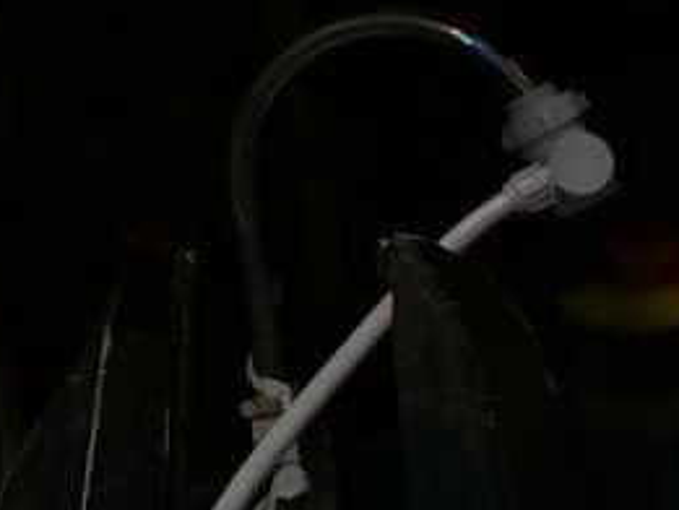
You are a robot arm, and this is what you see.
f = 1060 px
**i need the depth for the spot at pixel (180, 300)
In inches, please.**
4 inches

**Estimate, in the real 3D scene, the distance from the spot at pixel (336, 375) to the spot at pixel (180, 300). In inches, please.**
15 inches

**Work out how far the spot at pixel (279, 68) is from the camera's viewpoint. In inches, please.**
21 inches

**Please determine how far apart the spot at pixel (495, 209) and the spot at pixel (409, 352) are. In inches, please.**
16 inches

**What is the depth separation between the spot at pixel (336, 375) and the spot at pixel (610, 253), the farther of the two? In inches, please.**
7 inches

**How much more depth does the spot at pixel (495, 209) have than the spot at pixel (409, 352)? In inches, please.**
16 inches

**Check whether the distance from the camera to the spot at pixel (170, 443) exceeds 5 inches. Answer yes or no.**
no

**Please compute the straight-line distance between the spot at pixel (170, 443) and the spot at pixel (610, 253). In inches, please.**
24 inches

